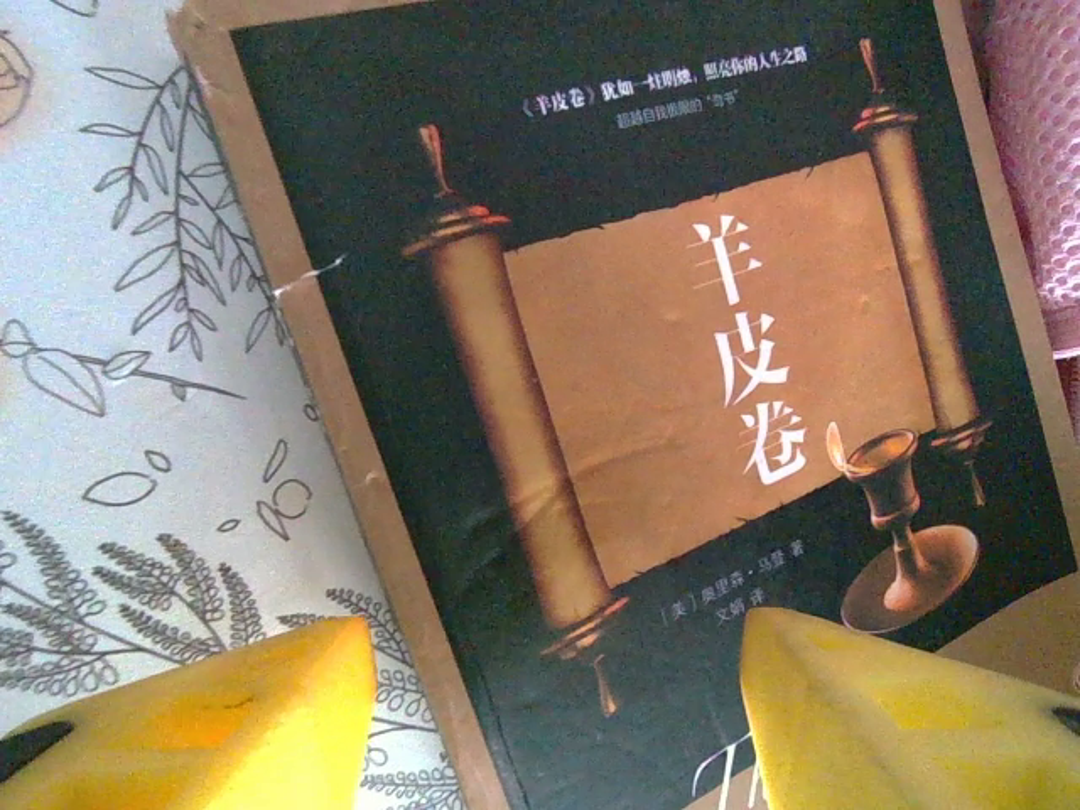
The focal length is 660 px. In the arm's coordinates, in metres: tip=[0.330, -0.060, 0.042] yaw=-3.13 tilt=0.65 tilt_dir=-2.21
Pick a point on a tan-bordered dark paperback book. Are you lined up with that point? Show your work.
Tan-bordered dark paperback book: pixel (675, 387)
Spot straight below the gripper: (522, 622)
Error right in the picture ≈ 0.027 m
Error up in the picture ≈ 0.038 m
Picture right, in the arm's axes = (cos(yaw), sin(yaw)) = (cos(-3.13), sin(-3.13)) = (-1.000, -0.012)
Picture up, in the arm's axes = (-sin(yaw), cos(yaw)) = (0.012, -1.000)
Move = error right × picture right + error up × picture up = 0.027 × (-1.000, -0.012) + 0.038 × (0.012, -1.000) = (-0.027, -0.038) m
New position = tip + move = (0.330, -0.060) + (-0.027, -0.038) = (0.303, -0.098) m
Length of the move = √((-0.027)² + (-0.038)²) = 0.047 m
Lined up (within 0.02 m)? 0.047 ≥ 0.02, so no
